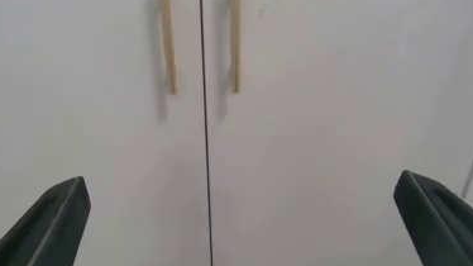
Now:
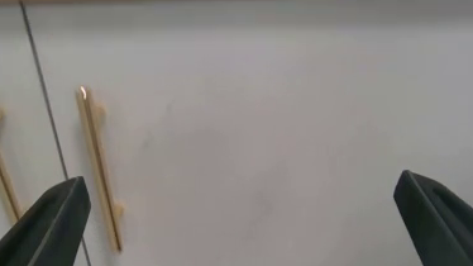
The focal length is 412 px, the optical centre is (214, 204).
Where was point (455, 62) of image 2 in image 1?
[443, 9]
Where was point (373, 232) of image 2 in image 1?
[394, 123]
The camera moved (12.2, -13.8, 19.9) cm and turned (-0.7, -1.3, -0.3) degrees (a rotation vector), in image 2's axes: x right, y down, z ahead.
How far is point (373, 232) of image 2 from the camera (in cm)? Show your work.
Match in image 1: (394, 123)
Lens distortion: small
Without the rotation = (394, 123) rotated by (0.7, 1.3, 0.3) degrees = (406, 118)
Parallax in y = 118 - 232 = -114 px
Pixels from centre = 118 - 204 = -86 px
Depth = (focal length * move down - pixels from centre * move ahead) / parallax = (412 * (-13.8) - (-86) * 19.9) / (-114) = (-5685.6 - (-1711.4)) / (-114) = -3974.2 / (-114) = 34.9 cm
